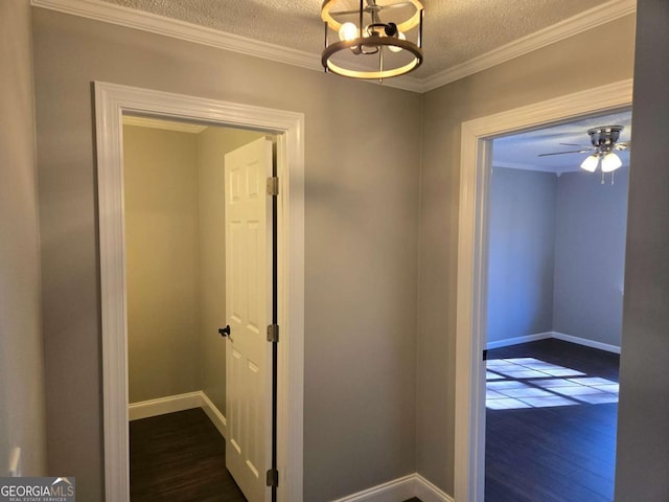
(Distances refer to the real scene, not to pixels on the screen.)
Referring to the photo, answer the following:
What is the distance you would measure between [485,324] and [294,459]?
1.25m

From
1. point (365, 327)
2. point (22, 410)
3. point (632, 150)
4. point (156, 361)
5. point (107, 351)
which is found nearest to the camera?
point (632, 150)

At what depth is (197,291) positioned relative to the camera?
380cm

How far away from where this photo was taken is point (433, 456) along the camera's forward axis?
2521mm

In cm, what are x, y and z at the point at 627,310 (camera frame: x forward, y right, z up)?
(73, 51, -10)

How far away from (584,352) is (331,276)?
5.18 meters

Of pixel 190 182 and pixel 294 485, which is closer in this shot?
pixel 294 485

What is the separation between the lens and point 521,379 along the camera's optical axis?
4.80 m

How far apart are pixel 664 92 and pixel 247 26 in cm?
164

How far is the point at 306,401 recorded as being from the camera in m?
2.25

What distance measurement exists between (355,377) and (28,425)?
159cm

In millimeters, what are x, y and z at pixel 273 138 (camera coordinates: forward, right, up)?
(2205, -322, 592)

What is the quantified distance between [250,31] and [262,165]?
2.09 feet

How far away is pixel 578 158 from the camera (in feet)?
17.9

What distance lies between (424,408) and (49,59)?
101 inches

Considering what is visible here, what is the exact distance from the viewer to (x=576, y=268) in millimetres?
6285

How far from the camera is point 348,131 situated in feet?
7.54

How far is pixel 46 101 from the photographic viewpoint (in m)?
1.58

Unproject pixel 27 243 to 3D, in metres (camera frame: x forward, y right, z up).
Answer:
(1.26, -0.92, 0.02)

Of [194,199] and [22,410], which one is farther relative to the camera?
[194,199]

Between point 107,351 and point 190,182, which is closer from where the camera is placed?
point 107,351

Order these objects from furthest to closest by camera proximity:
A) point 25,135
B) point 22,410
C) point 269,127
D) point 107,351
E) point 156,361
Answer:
point 156,361
point 269,127
point 107,351
point 25,135
point 22,410

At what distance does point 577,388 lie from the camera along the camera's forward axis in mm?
4531
